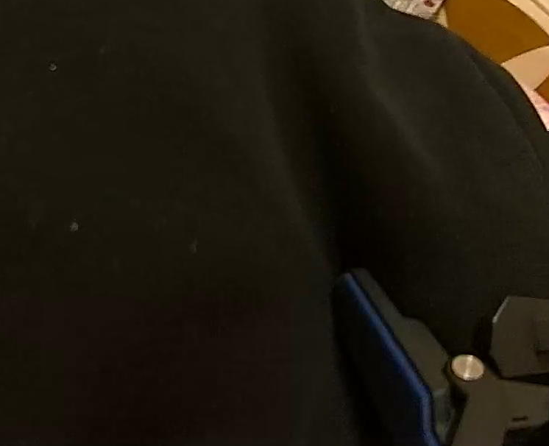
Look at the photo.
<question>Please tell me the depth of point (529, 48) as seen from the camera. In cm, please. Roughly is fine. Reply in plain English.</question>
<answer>Seen from the camera, point (529, 48) lies at a depth of 117 centimeters.</answer>
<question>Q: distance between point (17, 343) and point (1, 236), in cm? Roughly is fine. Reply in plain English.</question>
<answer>Point (17, 343) and point (1, 236) sit about 2 centimeters from each other.</answer>
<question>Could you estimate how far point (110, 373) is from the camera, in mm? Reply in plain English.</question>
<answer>Seen from the camera, point (110, 373) lies at a depth of 65 millimeters.</answer>
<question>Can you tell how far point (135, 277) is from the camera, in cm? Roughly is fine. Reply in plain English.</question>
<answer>The range from the camera to point (135, 277) is 7 centimeters.</answer>
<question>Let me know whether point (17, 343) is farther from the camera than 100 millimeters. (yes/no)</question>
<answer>No</answer>
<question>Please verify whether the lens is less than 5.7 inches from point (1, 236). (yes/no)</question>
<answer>Yes</answer>
